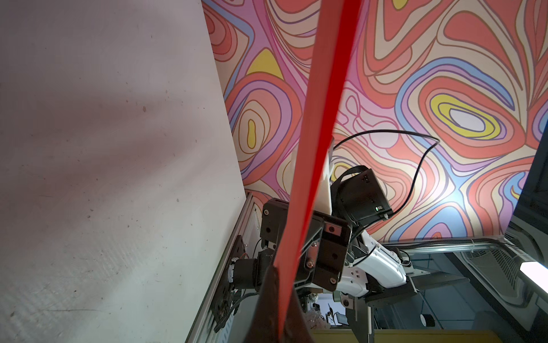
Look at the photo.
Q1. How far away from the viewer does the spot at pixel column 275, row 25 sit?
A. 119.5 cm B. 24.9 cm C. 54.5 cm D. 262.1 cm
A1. C

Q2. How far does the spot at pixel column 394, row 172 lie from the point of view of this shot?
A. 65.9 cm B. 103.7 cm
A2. A

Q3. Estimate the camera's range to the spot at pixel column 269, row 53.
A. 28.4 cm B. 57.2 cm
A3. B

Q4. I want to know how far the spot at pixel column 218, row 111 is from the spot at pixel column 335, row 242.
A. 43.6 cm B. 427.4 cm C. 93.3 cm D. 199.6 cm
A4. A

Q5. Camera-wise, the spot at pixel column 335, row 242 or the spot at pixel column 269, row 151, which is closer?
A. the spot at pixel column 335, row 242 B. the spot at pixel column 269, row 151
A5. A

